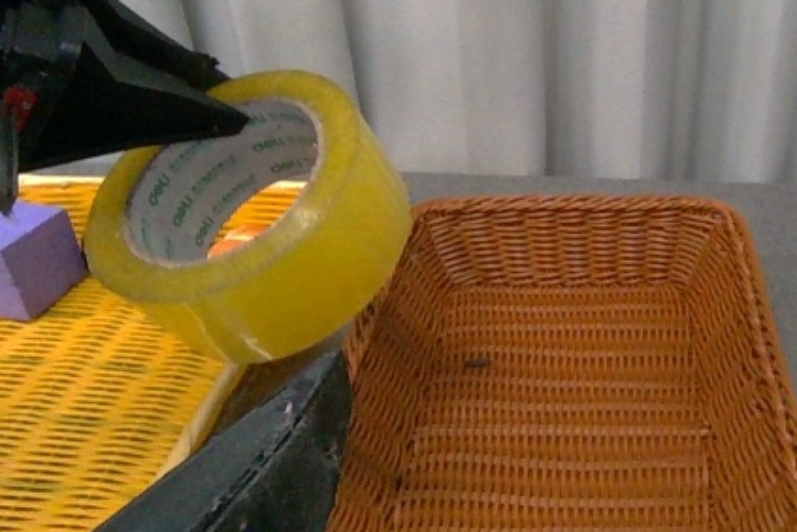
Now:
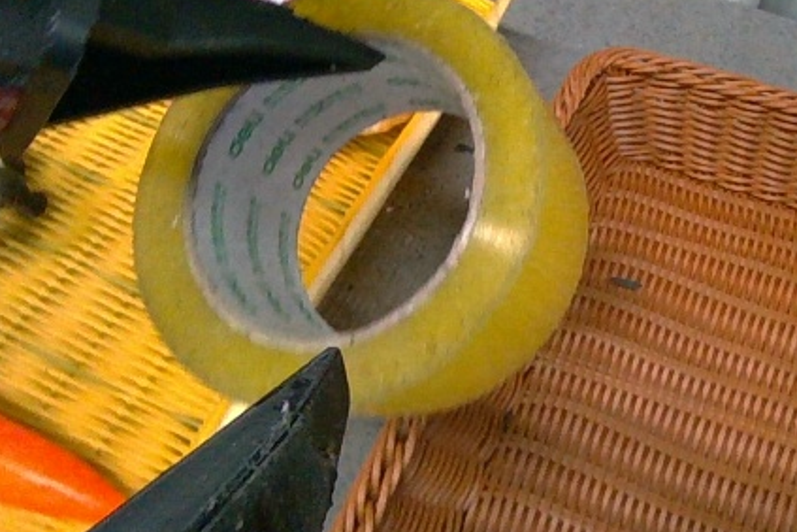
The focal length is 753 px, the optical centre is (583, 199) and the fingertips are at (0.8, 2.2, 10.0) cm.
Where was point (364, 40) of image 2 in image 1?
[234, 106]
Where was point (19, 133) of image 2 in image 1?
[27, 133]
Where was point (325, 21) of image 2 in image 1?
[209, 95]
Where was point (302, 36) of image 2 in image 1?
[198, 96]
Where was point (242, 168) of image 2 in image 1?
[159, 214]
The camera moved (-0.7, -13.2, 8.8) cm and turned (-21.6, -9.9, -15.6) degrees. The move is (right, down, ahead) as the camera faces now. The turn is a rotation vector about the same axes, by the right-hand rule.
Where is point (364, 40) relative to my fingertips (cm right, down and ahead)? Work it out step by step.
Match in image 1: (234, 106)
Lens distortion: small
Without the rotation = (234, 106) rotated by (21.6, 9.9, 15.6) degrees = (423, -279)
Disparity in y = -279 − 40 = -319 px
Pixels from centre = -279 − 199 = -478 px
Depth = (focal length × move down − pixels from centre × move ahead) / disparity = (753 × (-13.2) − (-478) × 8.8) / (-319) = (-9939.6 − (-4206.4)) / (-319) = -5733.2 / (-319) = 18.0 cm
Right of the camera = (x − centre x) × depth / focal length = (364 − 583) × 18.0 / 753 = -5.2 cm
Down from the camera = (y − centre y) × depth / focal length = (40 − 199) × 18.0 / 753 = -3.8 cm
From the fingertips = (right, down, depth) − fingertips = (-5.2, -3.8, 18.0) − (0.8, 2.2, 10.0) = (-6.0, -6.0, 8.0) cm
Between the fingers? no
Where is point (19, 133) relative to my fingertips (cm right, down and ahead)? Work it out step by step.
Match in image 1: (27, 133)
Lens distortion: small
Without the rotation = (27, 133) rotated by (21.6, 9.9, 15.6) degrees = (221, -294)
Disparity in y = -294 − 133 = -427 px
Pixels from centre = -294 − 199 = -493 px
Depth = (focal length × move down − pixels from centre × move ahead) / disparity = (753 × (-13.2) − (-493) × 8.8) / (-427) = (-9939.6 − (-4338.4)) / (-427) = -5601.2 / (-427) = 13.1 cm
Right of the camera = (x − centre x) × depth / focal length = (19 − 583) × 13.1 / 753 = -9.8 cm
Down from the camera = (y − centre y) × depth / focal length = (133 − 199) × 13.1 / 753 = -1.1 cm
From the fingertips = (right, down, depth) − fingertips = (-9.8, -1.1, 13.1) − (0.8, 2.2, 10.0) = (-10.6, -3.3, 3.1) cm
Between the fingers? no
